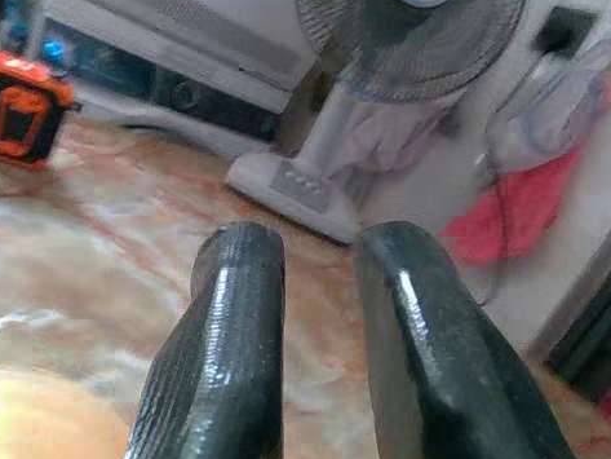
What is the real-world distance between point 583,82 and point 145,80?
2.479 ft

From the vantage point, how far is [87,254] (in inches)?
16.76

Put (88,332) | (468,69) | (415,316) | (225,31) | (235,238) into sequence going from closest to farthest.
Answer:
1. (415,316)
2. (235,238)
3. (88,332)
4. (468,69)
5. (225,31)

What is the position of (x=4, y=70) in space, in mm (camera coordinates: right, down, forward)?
(-279, -147, 465)

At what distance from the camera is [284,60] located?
3.667 feet

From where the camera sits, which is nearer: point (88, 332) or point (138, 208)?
point (88, 332)

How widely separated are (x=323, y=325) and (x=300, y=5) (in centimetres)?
47.6

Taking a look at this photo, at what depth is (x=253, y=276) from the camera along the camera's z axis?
0.079m

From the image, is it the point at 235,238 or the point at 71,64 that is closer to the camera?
the point at 235,238

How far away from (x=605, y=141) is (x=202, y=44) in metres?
0.744

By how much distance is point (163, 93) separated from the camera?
0.992m

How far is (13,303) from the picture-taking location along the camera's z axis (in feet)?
1.084

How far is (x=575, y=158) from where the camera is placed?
86.2cm

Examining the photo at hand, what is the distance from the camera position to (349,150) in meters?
1.062

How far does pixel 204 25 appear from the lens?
99.0 cm

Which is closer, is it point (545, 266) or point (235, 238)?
point (235, 238)

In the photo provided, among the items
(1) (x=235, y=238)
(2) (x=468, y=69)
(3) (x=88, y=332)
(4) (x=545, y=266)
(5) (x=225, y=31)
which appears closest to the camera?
(1) (x=235, y=238)

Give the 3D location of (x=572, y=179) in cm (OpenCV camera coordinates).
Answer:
(44.4, -8.4, 87.9)

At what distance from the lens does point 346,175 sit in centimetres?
108.4

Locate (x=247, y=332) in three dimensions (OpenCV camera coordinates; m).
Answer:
(-0.007, 0.013, 0.067)

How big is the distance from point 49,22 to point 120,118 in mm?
195

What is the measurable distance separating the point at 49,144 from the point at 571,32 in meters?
0.840

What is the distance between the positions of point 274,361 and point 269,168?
0.757 meters
